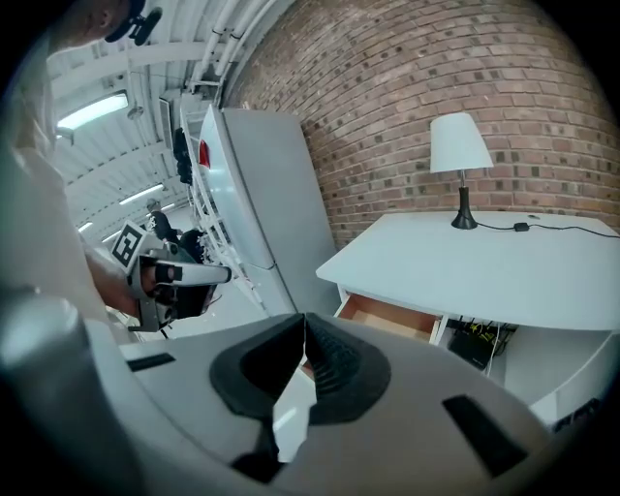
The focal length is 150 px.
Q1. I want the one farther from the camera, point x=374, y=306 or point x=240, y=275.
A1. Point x=240, y=275.

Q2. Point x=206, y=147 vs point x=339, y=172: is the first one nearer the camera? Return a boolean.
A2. True

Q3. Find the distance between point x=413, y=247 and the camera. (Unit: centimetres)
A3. Roughly 39.8 cm.

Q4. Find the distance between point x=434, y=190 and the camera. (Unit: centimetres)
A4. Roughly 55.0 cm.

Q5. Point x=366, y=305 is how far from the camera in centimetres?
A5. Roughly 46.9 cm.

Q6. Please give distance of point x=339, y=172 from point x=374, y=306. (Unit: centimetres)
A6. Roughly 79.3 cm.

